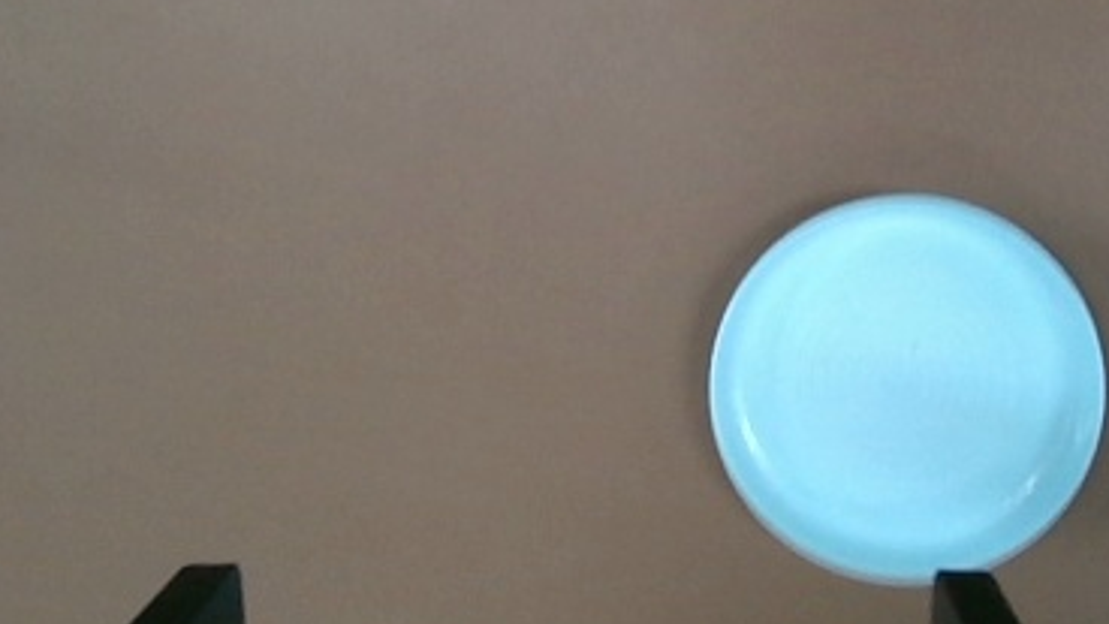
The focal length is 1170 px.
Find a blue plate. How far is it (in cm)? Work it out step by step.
Position in the image: (908, 390)
Opposite edges: (717, 437), (1099, 337)
Apparent size = √((1099 - 717)² + (437 - 337)²) = 395 px
Real size ≈ 18.7 cm
Depth = focal length · real size / apparent size = 1170 · 18.7 / 395 = 55.4 cm
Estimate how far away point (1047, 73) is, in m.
0.556
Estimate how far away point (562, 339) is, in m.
0.593
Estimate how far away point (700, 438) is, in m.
0.589
